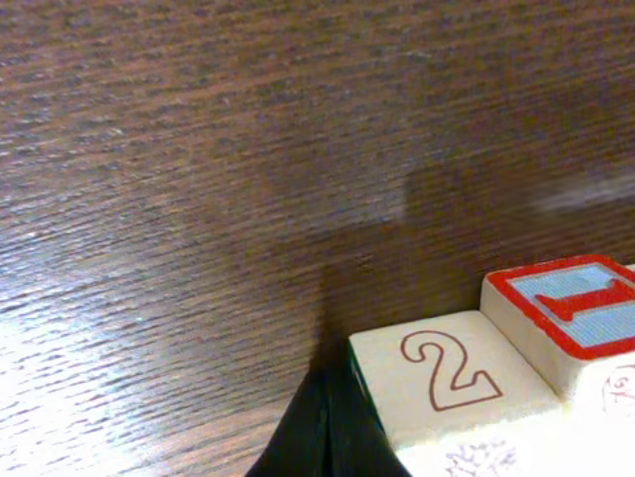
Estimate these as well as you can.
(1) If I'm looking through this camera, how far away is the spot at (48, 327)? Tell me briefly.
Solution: The z-distance from the camera to the spot at (48, 327) is 81 mm.
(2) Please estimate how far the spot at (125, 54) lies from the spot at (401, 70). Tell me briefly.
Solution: A string stretched from the spot at (125, 54) to the spot at (401, 70) would measure 44 mm.
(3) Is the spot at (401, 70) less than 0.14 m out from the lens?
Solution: yes
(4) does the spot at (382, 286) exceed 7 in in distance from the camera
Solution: no
